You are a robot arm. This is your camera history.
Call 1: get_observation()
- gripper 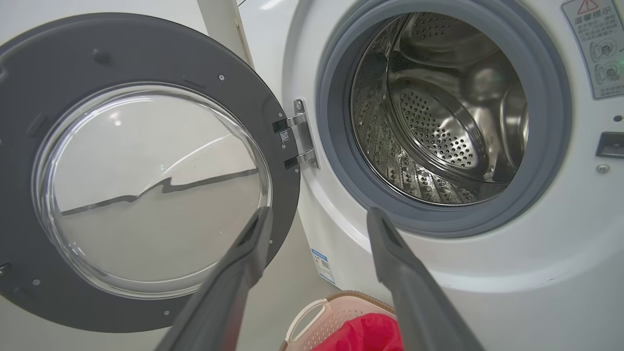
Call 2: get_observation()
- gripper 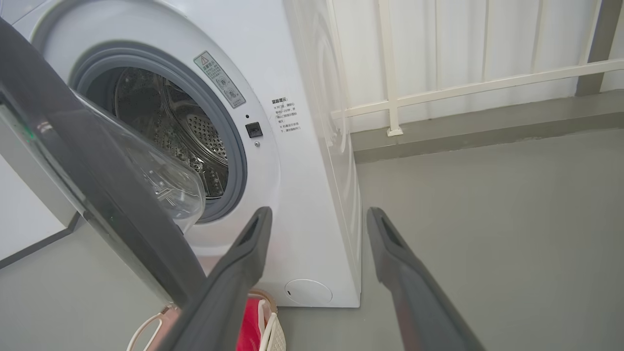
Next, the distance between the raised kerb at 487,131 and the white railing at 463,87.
approx. 21.0cm
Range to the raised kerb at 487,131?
approx. 98.8cm
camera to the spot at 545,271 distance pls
approx. 47.7cm
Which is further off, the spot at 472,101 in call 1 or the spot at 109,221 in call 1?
the spot at 472,101 in call 1
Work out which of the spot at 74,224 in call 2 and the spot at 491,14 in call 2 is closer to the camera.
the spot at 491,14 in call 2
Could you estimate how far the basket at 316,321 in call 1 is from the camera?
approx. 43.9cm
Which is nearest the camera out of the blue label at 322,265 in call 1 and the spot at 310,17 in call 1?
the spot at 310,17 in call 1
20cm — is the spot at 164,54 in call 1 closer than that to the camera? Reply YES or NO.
NO
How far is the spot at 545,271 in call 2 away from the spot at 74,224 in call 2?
approx. 197.1cm
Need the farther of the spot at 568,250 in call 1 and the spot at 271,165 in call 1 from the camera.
the spot at 271,165 in call 1
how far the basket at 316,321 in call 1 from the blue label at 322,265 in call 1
approx. 18.2cm
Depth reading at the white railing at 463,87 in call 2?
approx. 98.3cm
